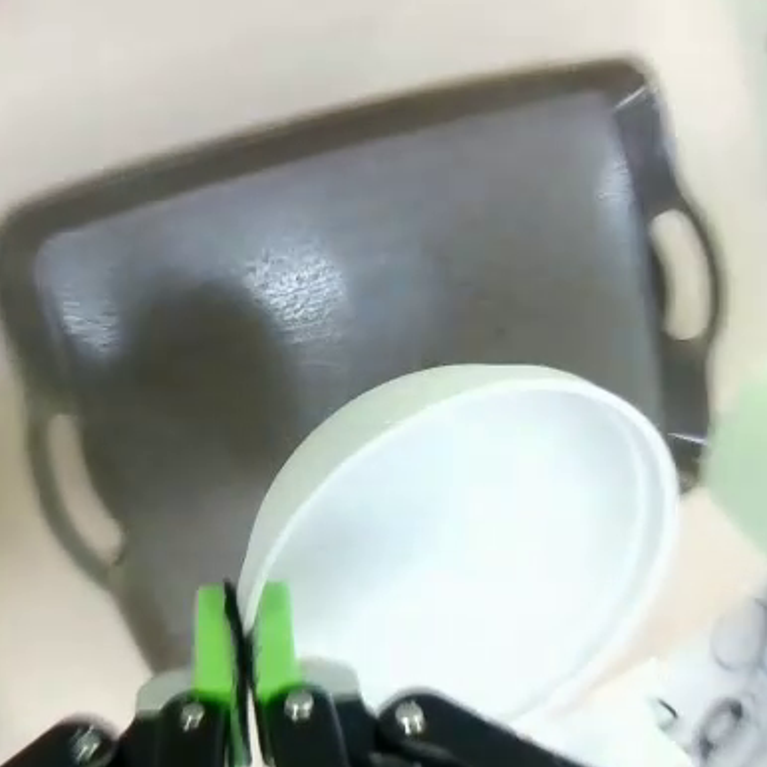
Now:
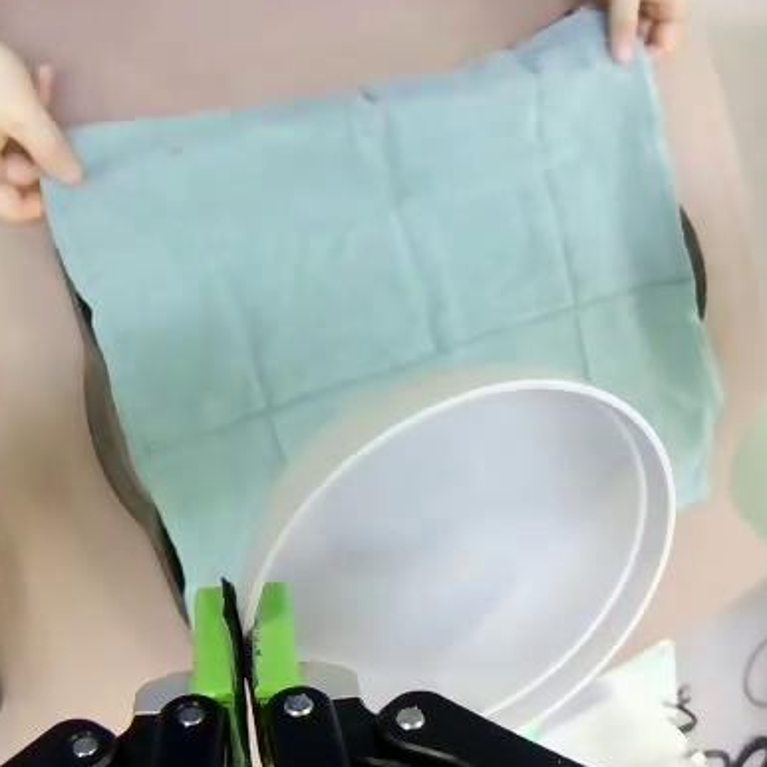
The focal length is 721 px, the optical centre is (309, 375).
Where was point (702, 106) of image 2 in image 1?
[721, 97]
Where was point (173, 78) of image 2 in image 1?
[123, 67]
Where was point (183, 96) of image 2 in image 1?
[135, 88]
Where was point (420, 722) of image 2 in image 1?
on the gripper
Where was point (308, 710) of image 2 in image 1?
on the gripper
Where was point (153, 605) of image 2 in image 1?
[120, 661]
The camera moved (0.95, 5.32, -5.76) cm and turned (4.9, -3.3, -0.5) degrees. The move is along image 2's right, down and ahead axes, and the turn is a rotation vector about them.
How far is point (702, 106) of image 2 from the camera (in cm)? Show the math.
Same point in image 1: (721, 97)
Lens distortion: too large to triangulate
Estimated depth ≈ 48.2 cm
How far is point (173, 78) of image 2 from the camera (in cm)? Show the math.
Same point in image 1: (123, 67)
Lens distortion: too large to triangulate
Estimated depth ≈ 40.9 cm
